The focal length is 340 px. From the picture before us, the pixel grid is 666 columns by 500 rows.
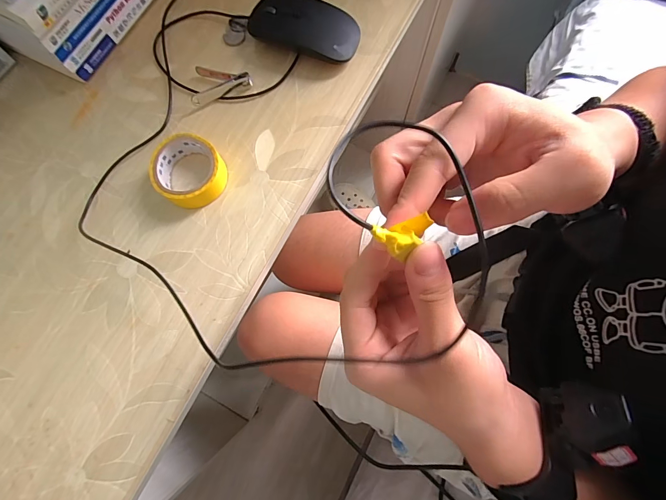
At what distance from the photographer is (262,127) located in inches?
12.94

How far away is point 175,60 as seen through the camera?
1.135 ft

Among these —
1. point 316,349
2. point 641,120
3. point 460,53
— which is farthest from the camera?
point 460,53

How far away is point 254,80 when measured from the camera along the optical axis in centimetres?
33.9

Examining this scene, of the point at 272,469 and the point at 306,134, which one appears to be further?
the point at 272,469

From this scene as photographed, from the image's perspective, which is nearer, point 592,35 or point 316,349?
point 316,349

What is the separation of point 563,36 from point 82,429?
0.96 m

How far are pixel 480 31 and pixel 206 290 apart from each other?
1151mm

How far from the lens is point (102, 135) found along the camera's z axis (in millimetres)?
328

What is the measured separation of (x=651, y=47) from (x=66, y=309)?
3.029ft

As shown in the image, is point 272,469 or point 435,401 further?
point 272,469

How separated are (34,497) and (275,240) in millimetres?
261

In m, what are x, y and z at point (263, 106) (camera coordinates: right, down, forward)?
(-0.068, -0.140, 0.333)

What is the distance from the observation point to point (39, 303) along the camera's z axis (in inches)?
11.36

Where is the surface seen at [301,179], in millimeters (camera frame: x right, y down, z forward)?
(-29, -65, 314)

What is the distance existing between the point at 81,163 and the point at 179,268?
0.472 ft

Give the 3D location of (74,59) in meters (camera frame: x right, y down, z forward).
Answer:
(-0.242, -0.179, 0.321)

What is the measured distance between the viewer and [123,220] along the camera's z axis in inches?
12.03

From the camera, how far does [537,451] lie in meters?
0.20

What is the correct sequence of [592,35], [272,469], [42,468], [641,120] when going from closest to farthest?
1. [641,120]
2. [42,468]
3. [592,35]
4. [272,469]

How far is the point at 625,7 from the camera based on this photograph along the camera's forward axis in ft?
2.05

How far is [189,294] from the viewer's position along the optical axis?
289 mm

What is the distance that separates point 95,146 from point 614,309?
45.6 cm
